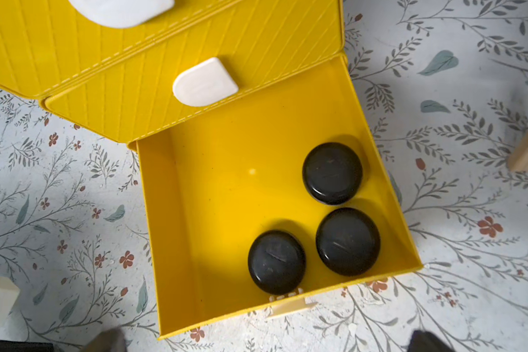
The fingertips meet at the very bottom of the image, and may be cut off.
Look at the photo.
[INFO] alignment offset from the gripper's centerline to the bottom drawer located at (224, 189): left by 4.6 centimetres; down by 5.5 centimetres
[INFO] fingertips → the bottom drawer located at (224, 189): 20.8 centimetres
